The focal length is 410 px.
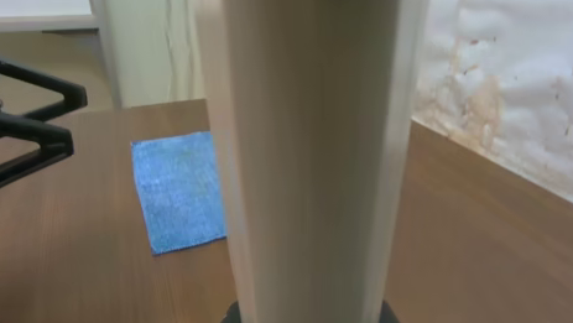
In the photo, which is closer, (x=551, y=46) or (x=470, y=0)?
(x=551, y=46)

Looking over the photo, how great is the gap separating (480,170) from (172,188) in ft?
1.402

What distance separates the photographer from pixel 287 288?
0.061 m

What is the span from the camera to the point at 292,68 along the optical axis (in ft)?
0.152

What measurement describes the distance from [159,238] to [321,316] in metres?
0.398

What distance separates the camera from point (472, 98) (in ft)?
2.030

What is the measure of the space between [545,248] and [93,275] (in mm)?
454

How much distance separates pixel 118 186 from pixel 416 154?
1.412ft

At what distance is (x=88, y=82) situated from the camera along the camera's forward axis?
53.40 inches

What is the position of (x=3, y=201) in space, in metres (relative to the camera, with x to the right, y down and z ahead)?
(-0.348, 0.049, 0.512)

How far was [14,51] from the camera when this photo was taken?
1238 mm

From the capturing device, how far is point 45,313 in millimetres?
344

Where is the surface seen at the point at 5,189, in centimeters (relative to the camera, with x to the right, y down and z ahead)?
(-36.2, 3.7, 53.7)

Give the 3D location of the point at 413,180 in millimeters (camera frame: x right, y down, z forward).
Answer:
(174, 26, 545)

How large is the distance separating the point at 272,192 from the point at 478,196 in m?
0.516

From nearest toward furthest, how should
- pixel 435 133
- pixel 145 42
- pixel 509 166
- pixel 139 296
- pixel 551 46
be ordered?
1. pixel 139 296
2. pixel 551 46
3. pixel 509 166
4. pixel 435 133
5. pixel 145 42

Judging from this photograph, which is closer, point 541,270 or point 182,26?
point 541,270

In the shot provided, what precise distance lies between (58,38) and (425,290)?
51.81 inches

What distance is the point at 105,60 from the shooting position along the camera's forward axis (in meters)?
1.348

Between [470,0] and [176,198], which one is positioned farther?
[470,0]

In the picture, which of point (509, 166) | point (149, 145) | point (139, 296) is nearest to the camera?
point (139, 296)

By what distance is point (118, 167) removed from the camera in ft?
1.939

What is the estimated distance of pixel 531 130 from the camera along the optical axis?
1.746 feet
